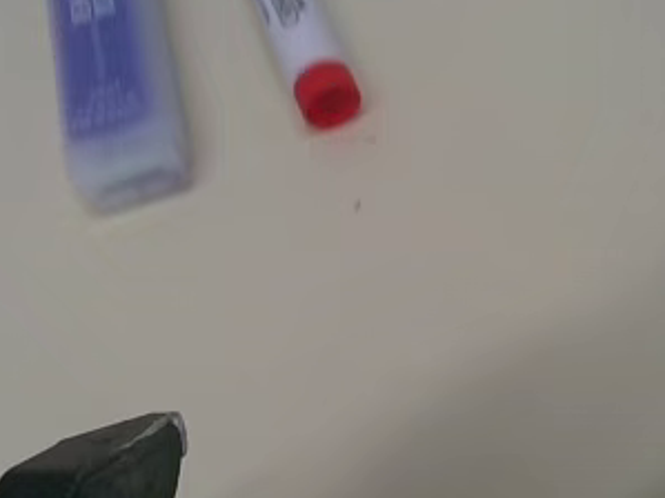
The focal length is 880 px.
<question>Taking the point at (541, 372) as the closer one, how much farther is the lilac marker at (103, 18)?</question>
<answer>~2.3 inches.</answer>
<question>What distance is the point at (505, 414) from the camera at?</question>
<answer>~5.8 inches.</answer>
<question>what is distance between the lilac marker at (103, 18) and the point at (110, 476)</question>
<answer>~5.9 inches.</answer>
<question>Range to the point at (110, 476)?</question>
<answer>~3.2 inches.</answer>
<question>The point at (548, 387) is how far from the camera?</question>
<answer>~5.9 inches.</answer>
